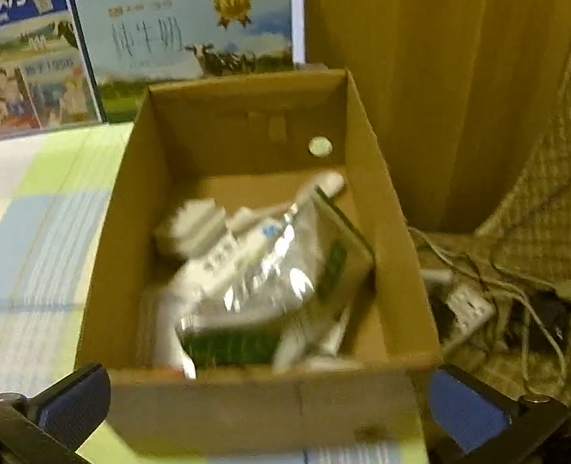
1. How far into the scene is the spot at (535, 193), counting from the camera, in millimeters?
Looks like 824mm.
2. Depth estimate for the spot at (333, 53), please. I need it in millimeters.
I'd say 765mm.
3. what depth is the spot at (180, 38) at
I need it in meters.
Maybe 0.587m.
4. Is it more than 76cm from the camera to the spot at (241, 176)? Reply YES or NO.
NO
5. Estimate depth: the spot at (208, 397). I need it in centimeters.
Roughly 26.9cm from the viewpoint.
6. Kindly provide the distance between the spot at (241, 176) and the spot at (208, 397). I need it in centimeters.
It's about 34.5cm.
